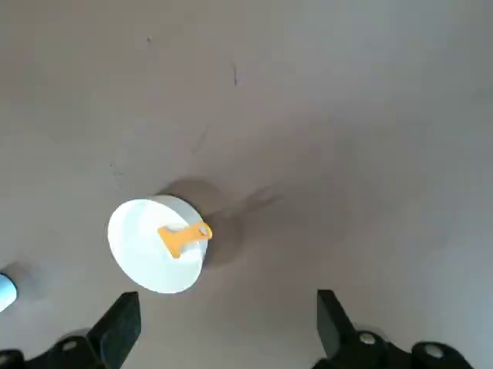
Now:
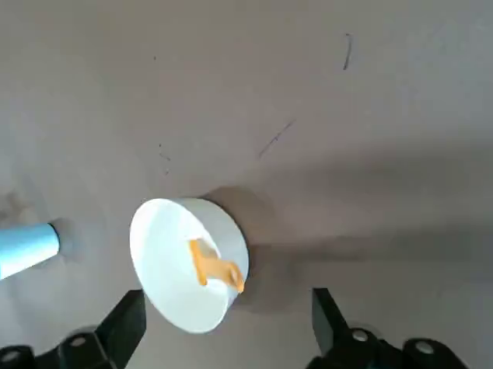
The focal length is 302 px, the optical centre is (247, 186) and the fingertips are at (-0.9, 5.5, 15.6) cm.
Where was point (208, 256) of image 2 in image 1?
[177, 232]
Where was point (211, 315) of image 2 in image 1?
[189, 275]
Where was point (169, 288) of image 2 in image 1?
[150, 270]
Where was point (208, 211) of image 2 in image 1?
[169, 199]
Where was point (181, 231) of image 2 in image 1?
[150, 224]
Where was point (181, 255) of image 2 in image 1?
[154, 244]
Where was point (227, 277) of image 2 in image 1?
[198, 234]
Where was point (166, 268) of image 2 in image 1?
[144, 256]
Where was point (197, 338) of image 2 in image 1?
[179, 299]
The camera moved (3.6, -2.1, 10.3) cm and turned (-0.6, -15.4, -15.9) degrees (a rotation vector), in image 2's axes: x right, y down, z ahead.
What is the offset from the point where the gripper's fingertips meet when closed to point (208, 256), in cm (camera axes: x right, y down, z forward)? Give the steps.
In image 1: (177, 232)
Lens distortion: small
With the camera's turn undone = (177, 232) rotated by (0.6, 15.4, 15.9) degrees = (249, 218)
Shift in x = 249 - 208 = 41 px
Pixels from centre = 249 - 247 = 2 px
Depth = (focal length * move right - pixels from centre * move ahead) / shift = (302 * 3.6 - 2 * 10.3) / 41 = (1087.2 - 20.6) / 41 = 1066.6 / 41 = 26.0 cm
Right of the camera = (x - centre x) * depth / focal length = (208 - 247) * 26.0 / 302 = -3.4 cm
Down from the camera = (y - centre y) * depth / focal length = (256 - 186) * 26.0 / 302 = 6.0 cm
From the fingertips = (right, down, depth) - fingertips = (-3.4, 6.0, 26.0) - (-0.9, 5.5, 15.6) = (-2.5, 0.5, 10.4) cm
If I closed now, would that point be between the fingertips? no
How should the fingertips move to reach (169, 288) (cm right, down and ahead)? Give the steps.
In image 1: (150, 270)
Lens distortion: small
With the camera's turn undone = (150, 270) rotated by (0.6, 15.4, 15.9) degrees = (216, 245)
Shift in x = 216 - 169 = 47 px
Pixels from centre = 216 - 247 = -31 px
Depth = (focal length * move right - pixels from centre * move ahead) / shift = (302 * 3.6 - (-31) * 10.3) / 47 = (1087.2 - (-319.3)) / 47 = 1406.5 / 47 = 29.9 cm
Right of the camera = (x - centre x) * depth / focal length = (169 - 247) * 29.9 / 302 = -7.7 cm
Down from the camera = (y - centre y) * depth / focal length = (288 - 186) * 29.9 / 302 = 10.1 cm
From the fingertips = (right, down, depth) - fingertips = (-7.7, 10.1, 29.9) - (-0.9, 5.5, 15.6) = (-6.8, 4.6, 14.3) cm
If I closed now, would that point be between the fingertips? no
